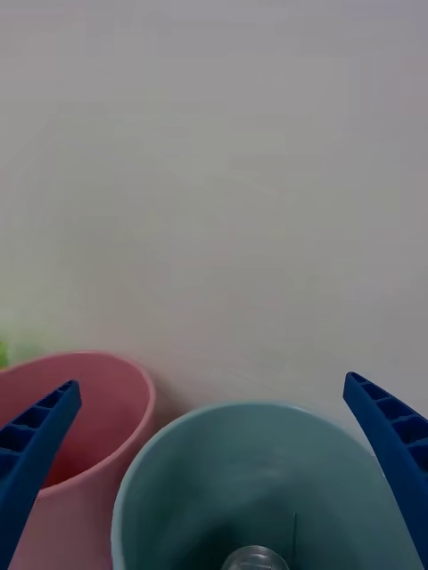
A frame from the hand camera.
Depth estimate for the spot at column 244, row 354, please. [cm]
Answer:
Around 30.3 centimeters.
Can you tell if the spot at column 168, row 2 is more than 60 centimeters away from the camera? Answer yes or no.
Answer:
No
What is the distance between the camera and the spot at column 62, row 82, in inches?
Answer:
It's 11.6 inches away.
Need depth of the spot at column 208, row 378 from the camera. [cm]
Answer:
Estimated at 32.9 centimeters.
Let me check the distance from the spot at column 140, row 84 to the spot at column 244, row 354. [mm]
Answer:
Around 235 millimeters, point to point.
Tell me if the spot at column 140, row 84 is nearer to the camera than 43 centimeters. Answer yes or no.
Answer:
Yes
